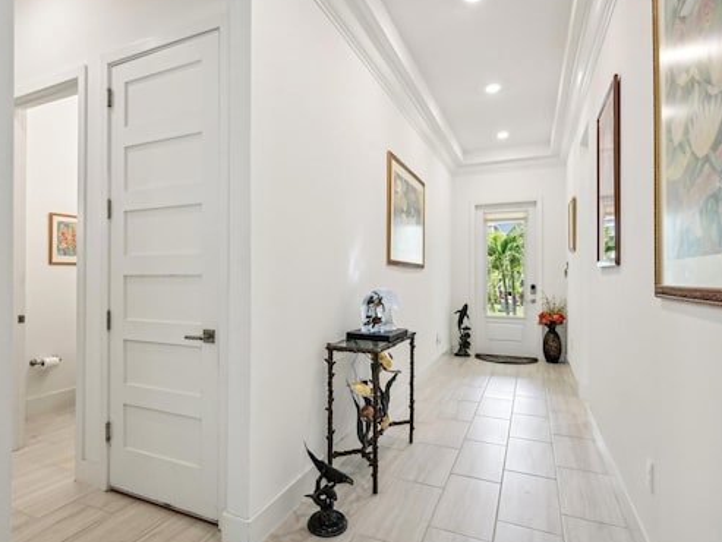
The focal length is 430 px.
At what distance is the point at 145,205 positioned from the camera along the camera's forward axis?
2.13 metres

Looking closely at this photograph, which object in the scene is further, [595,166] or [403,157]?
[403,157]

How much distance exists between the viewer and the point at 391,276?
3.66 meters

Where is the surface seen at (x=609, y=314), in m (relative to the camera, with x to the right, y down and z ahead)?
(1.47, 0.26, 2.66)

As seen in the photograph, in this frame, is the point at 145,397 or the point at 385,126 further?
the point at 385,126

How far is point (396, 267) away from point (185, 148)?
215 centimetres

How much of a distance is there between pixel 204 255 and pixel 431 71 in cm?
289

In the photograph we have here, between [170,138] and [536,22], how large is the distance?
272 cm

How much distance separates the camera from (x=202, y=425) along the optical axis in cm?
200

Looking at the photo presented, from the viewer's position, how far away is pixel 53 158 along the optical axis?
3450mm

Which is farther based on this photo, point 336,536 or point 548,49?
point 548,49

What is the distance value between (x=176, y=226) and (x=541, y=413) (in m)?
3.20

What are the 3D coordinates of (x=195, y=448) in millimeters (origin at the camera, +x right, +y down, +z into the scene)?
(-805, 860, 2030)

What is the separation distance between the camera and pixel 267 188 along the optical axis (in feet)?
6.29

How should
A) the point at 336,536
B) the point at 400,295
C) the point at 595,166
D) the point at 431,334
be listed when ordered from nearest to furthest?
1. the point at 336,536
2. the point at 595,166
3. the point at 400,295
4. the point at 431,334

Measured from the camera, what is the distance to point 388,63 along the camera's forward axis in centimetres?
330

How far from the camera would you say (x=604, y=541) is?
1.92 metres

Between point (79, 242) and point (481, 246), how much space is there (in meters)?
5.30

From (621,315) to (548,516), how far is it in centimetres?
106

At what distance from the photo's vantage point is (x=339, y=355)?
8.79ft

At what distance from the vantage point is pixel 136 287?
2.19 metres

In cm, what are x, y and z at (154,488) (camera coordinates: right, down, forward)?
(-105, 110, 211)

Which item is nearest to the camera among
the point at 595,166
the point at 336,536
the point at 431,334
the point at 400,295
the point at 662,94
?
the point at 662,94
